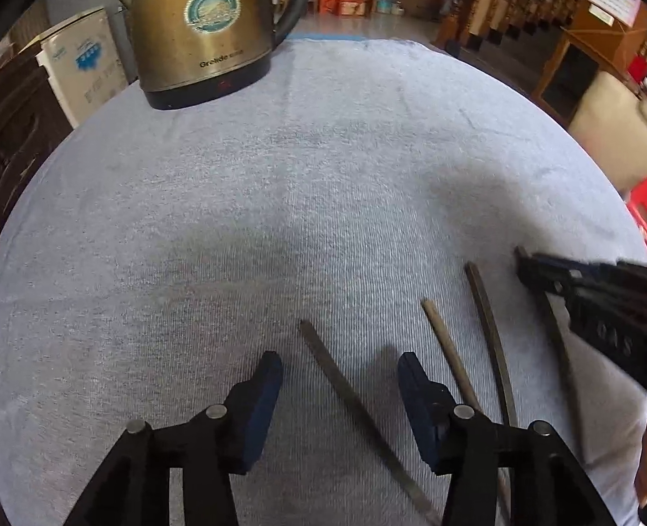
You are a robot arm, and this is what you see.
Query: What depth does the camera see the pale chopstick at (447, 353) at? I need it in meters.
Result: About 0.134 meters.
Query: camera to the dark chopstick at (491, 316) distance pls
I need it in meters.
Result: About 0.143 meters.
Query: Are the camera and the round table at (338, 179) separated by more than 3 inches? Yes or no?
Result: Yes.
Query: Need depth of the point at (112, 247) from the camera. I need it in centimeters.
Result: About 16.2 centimeters.
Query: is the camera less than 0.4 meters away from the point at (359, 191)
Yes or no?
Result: Yes.
